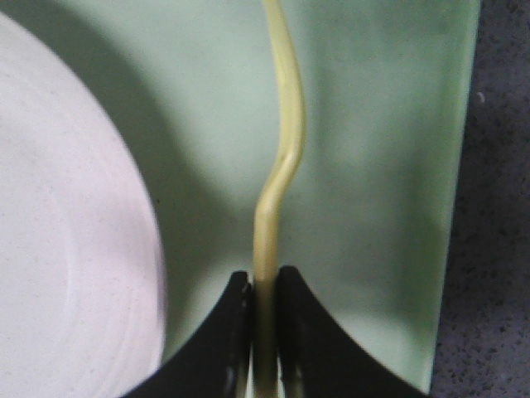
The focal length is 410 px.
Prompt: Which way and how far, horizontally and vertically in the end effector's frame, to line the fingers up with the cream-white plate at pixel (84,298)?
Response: 6.9 cm left, 2.1 cm down

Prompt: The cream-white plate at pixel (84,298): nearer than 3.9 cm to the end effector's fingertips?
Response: nope

